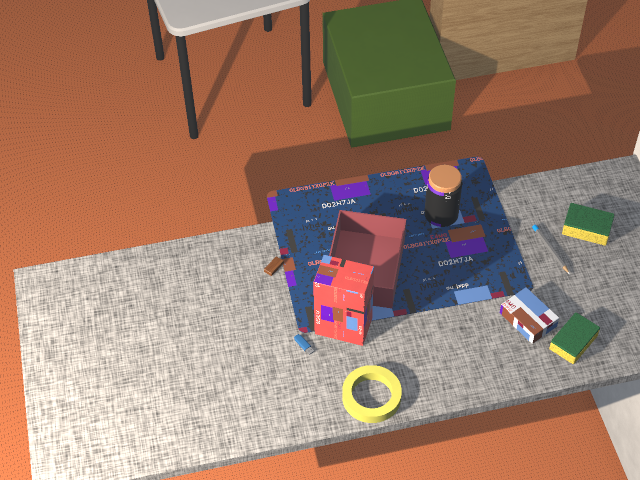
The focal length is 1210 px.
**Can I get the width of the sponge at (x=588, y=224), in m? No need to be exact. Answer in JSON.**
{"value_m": 0.1}

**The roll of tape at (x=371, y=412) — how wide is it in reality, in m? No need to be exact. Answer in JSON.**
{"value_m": 0.1}

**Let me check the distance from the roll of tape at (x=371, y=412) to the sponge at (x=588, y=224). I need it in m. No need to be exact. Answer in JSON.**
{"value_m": 0.6}

